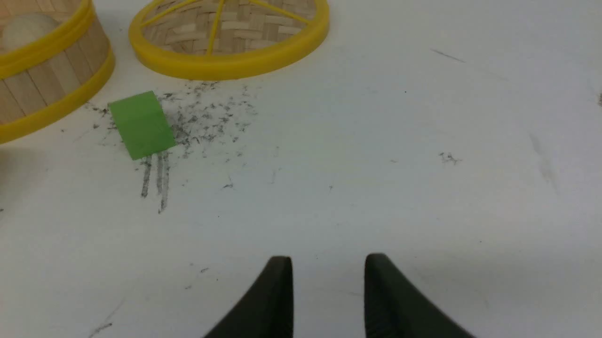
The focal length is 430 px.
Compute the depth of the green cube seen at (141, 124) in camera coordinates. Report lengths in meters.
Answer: around 0.32 m
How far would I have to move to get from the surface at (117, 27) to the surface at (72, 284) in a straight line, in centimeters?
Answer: around 36 cm
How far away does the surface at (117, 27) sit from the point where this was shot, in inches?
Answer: around 20 in
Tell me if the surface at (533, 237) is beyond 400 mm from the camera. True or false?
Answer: false
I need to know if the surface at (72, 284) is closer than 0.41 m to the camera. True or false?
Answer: true
